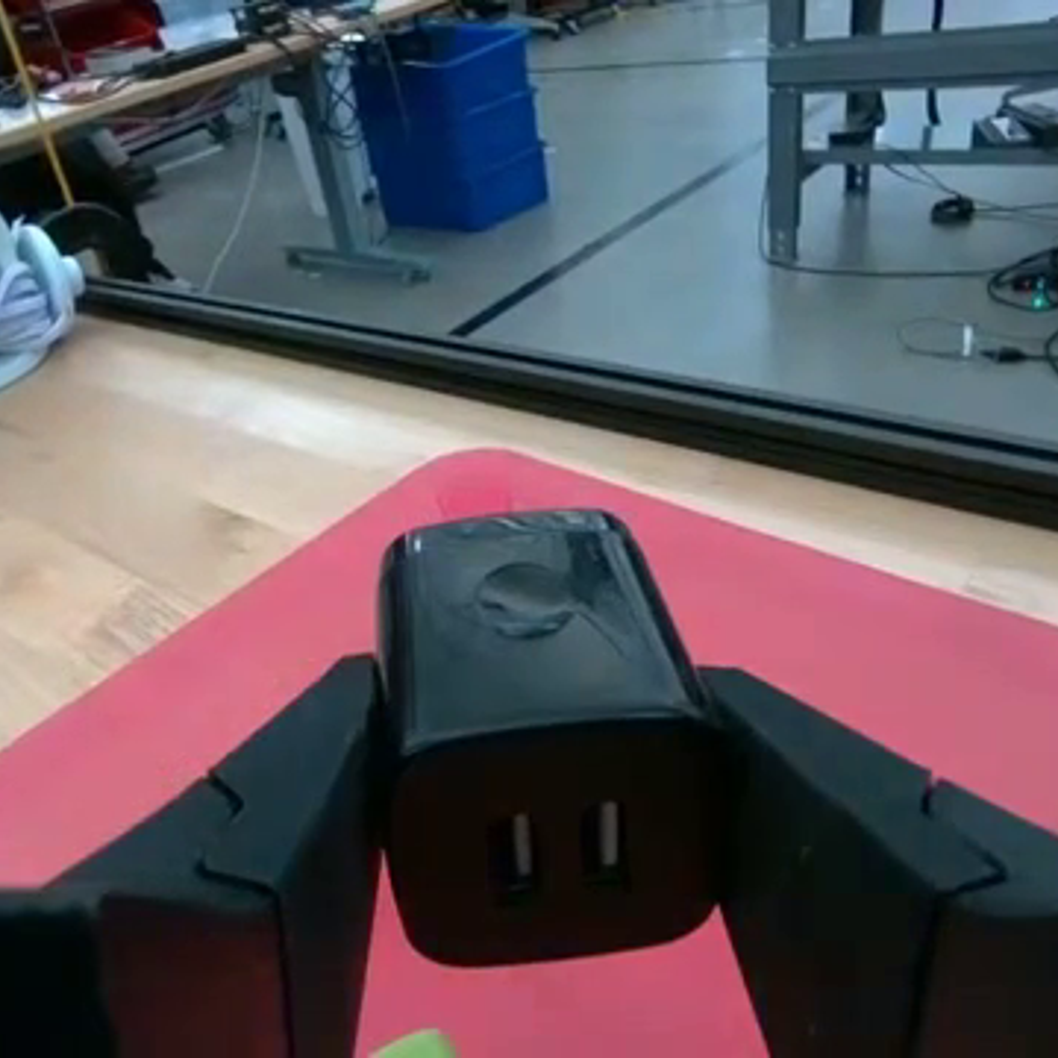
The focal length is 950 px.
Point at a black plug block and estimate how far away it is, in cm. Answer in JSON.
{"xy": [551, 806], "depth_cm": 8.6}
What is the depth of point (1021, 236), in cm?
240.9
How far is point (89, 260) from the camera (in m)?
0.677
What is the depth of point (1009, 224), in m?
2.488
